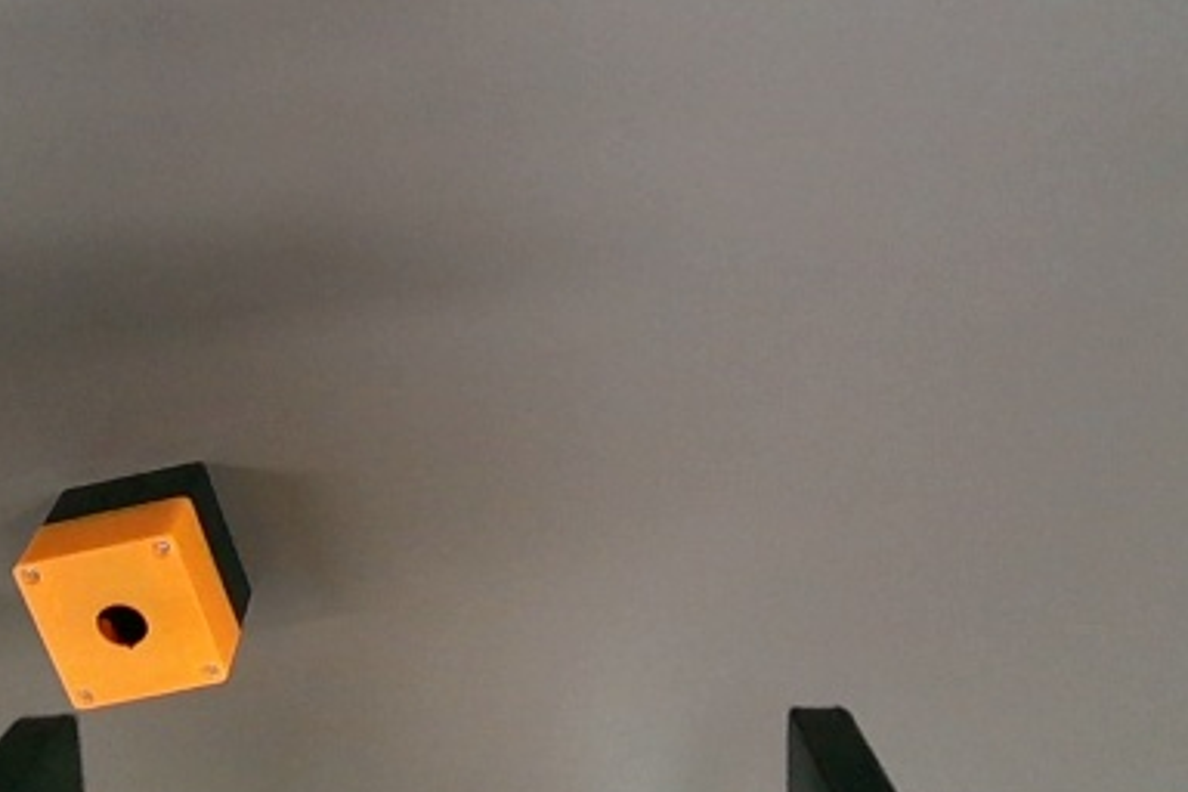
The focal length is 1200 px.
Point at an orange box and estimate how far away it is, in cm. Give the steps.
Pixel: (131, 580)
Edge pixels: (111, 480), (155, 695)
Size in pixels = √((155 - 111)² + (695 - 480)²) = 219 px
Physical size ≈ 9.8 cm
Depth = focal length · physical size / size in pixels = 1200 · 9.8 / 219 = 53.7 cm
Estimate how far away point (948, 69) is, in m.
0.49
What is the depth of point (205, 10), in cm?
48.1
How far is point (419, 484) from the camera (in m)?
0.56
